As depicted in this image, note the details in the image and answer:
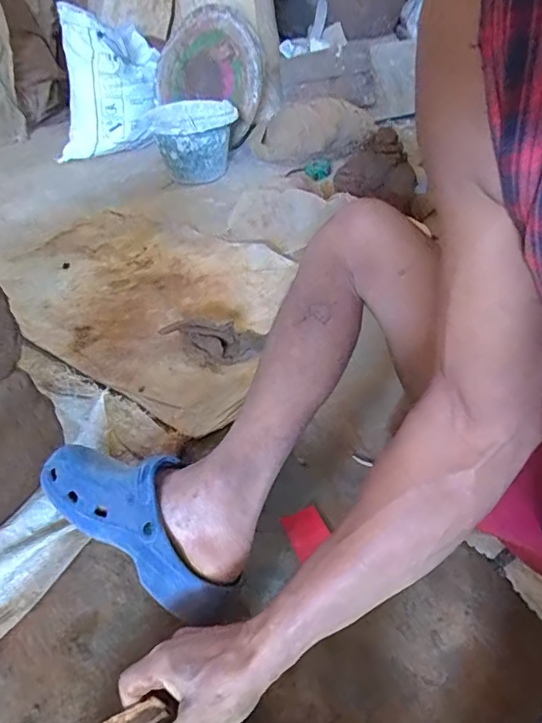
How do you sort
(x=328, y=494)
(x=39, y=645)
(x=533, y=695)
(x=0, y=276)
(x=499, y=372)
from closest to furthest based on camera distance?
(x=499, y=372) < (x=533, y=695) < (x=39, y=645) < (x=328, y=494) < (x=0, y=276)

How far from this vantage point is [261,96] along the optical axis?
53.42 inches

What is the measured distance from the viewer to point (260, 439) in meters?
0.514

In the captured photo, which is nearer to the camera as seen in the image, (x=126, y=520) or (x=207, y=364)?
(x=126, y=520)

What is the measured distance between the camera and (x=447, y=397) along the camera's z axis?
1.210 ft

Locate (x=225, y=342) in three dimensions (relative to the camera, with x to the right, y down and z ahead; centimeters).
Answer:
(-7.5, -3.1, 79.1)

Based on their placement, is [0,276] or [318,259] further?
[0,276]

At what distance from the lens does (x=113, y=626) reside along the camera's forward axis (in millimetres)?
506

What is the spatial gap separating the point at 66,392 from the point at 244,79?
3.459 feet

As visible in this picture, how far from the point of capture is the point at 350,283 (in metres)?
0.609

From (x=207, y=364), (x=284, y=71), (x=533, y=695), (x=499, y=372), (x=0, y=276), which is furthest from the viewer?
(x=284, y=71)

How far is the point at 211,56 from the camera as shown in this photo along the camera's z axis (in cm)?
136.2

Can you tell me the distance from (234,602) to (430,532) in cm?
25.6

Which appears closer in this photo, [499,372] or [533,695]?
[499,372]

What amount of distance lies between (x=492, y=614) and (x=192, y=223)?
3.116 ft

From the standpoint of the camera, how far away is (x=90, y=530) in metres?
0.503

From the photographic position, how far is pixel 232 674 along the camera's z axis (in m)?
0.364

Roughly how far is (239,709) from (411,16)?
2.078 metres

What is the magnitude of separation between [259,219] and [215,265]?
0.175 metres

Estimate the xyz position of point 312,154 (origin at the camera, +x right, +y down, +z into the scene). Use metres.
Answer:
(0.114, -0.568, 1.325)

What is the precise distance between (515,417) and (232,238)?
0.821 metres

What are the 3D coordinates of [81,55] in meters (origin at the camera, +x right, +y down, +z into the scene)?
(-0.531, -0.858, 1.349)

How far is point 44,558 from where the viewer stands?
1.814 ft
